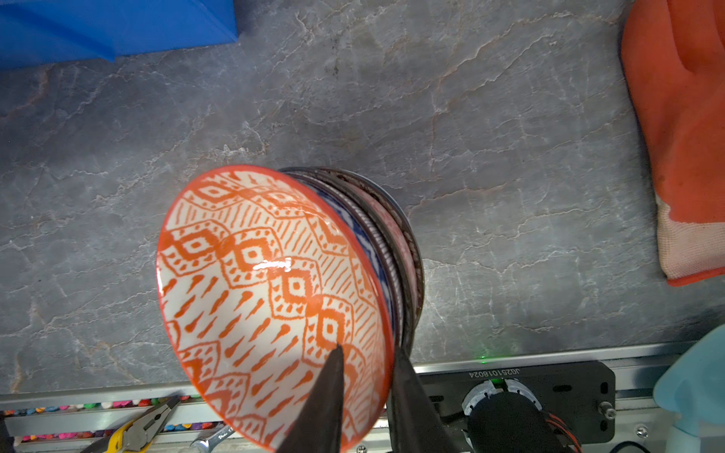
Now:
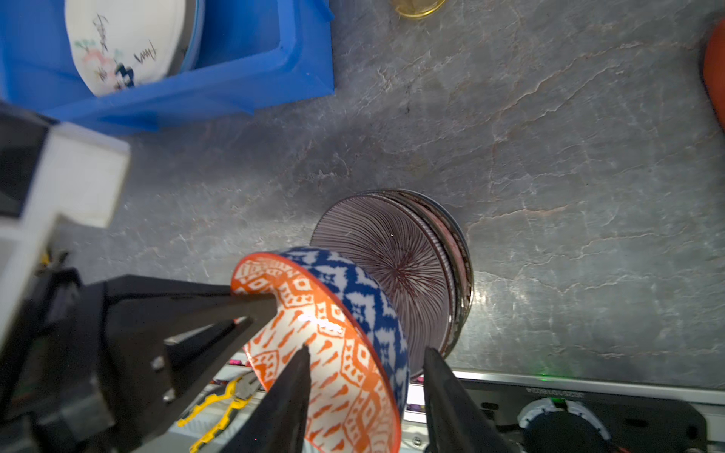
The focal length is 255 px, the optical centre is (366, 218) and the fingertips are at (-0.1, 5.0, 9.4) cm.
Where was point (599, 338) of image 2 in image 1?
[533, 314]
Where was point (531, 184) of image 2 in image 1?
[471, 161]
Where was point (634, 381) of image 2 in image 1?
[560, 350]
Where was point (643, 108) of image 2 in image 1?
[572, 82]
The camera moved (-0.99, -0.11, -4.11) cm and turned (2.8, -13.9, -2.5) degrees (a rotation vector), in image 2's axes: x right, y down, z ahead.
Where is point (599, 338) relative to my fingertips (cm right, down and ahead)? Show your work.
In image 1: (533, 314)
Lens distortion: small
Without the rotation = (533, 314) rotated by (-2.8, 13.9, 2.5) degrees = (640, 363)
Shift in x = 640 - 599 = 41 px
Pixels from centre = 640 - 366 = 274 px
Depth = (focal length * move right - pixels from centre * move ahead) / shift = (255 * (-0.99) - 274 * (-4.11)) / 41 = (-252.45 - (-1126.14)) / 41 = 873.69 / 41 = 21.3 cm
Right of the camera ~ 19.5 cm
Down from the camera ~ 9.5 cm
Offset = (right, down, depth) - fingertips = (19.5, 9.5, 21.3) - (-0.1, 5.0, 9.4) = (19.6, 4.5, 11.9) cm
Would the fingertips close on that exact spot? no
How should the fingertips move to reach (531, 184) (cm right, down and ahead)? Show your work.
In image 1: (471, 161)
Lens distortion: small
Without the rotation = (471, 161) rotated by (-2.8, 13.9, 2.5) degrees = (554, 173)
Shift in x = 554 - 531 = 23 px
Pixels from centre = 554 - 366 = 188 px
Depth = (focal length * move right - pixels from centre * move ahead) / shift = (255 * (-0.99) - 188 * (-4.11)) / 23 = (-252.45 - (-772.68)) / 23 = 520.23 / 23 = 22.6 cm
Right of the camera ~ 14.5 cm
Down from the camera ~ -2.8 cm
Offset = (right, down, depth) - fingertips = (14.5, -2.8, 22.6) - (-0.1, 5.0, 9.4) = (14.6, -7.8, 13.2) cm
Would the fingertips close on that exact spot? no
